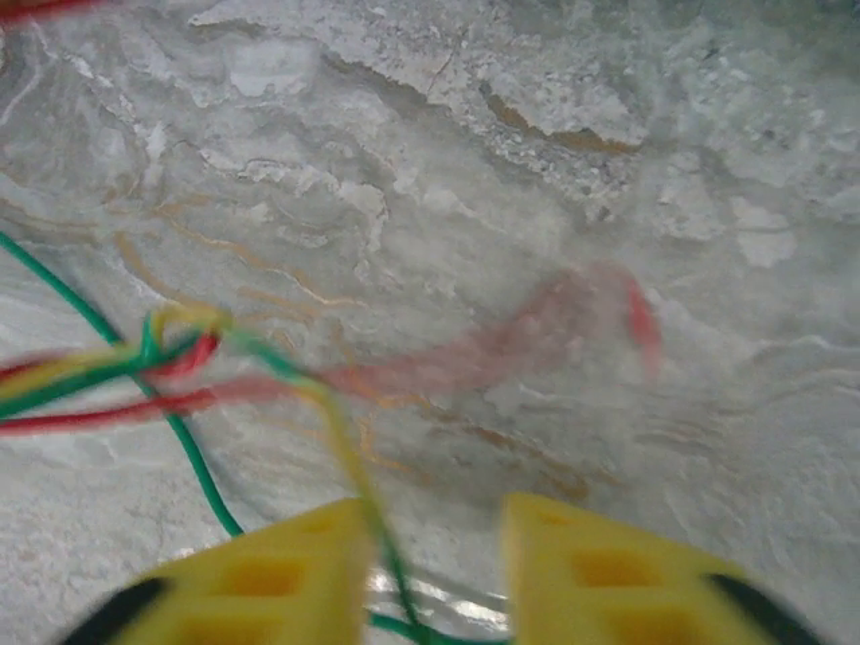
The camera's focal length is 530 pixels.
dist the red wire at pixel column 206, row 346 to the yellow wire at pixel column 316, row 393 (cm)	3.3
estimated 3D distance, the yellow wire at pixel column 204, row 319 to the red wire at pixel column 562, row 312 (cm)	9.1
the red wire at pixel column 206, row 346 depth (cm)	13.7
